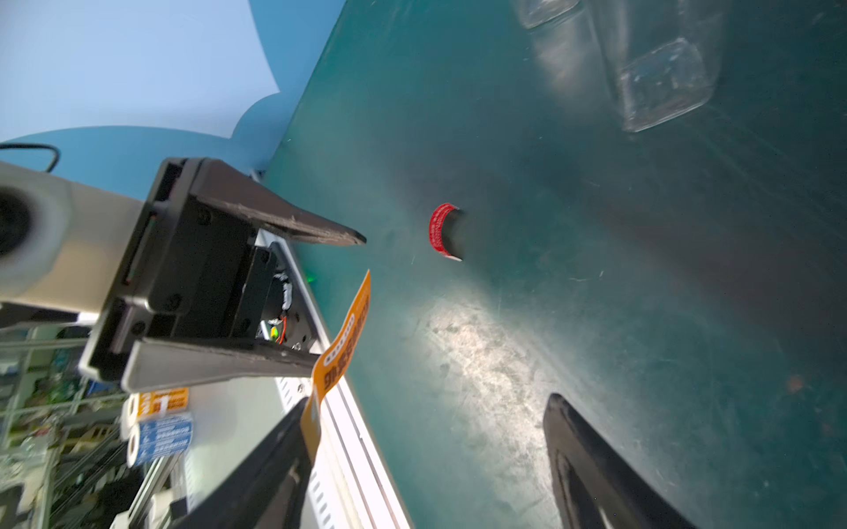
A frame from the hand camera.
Operator: The curled red label at (442, 231): left or right of the hand?
Robot: right
Operator: Along the line the hand is pointing, how far ahead of the fingertips does the curled red label at (442, 231) lie? Write numbers in words.
Robot: two hundred twenty millimetres
